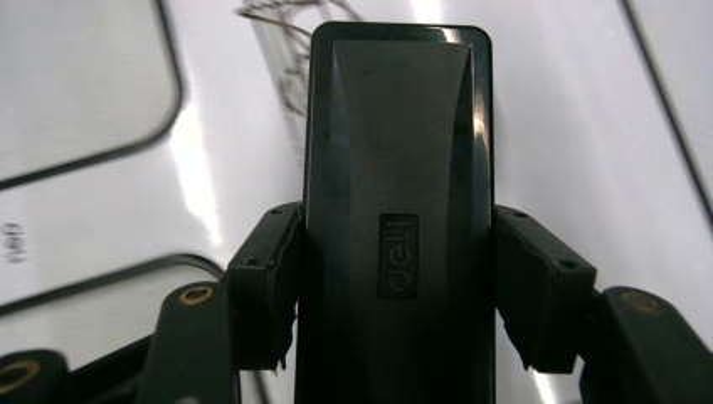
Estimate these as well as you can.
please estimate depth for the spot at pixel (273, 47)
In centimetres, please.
12.7 centimetres

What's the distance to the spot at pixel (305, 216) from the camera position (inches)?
3.3 inches

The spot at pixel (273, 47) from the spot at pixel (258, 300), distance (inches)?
3.7 inches

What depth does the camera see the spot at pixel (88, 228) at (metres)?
0.118 metres

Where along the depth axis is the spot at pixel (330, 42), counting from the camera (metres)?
0.085 metres

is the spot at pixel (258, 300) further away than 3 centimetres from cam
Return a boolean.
true

